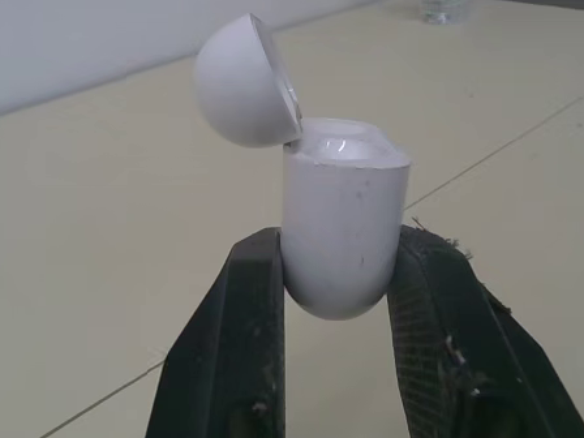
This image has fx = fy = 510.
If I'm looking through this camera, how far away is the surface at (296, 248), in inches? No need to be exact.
3 inches
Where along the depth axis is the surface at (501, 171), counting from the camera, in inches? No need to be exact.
14 inches
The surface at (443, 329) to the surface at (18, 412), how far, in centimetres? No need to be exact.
22 centimetres
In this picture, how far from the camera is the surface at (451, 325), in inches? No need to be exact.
3 inches
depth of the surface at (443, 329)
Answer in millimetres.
66 millimetres
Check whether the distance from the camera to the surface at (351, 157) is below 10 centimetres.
yes
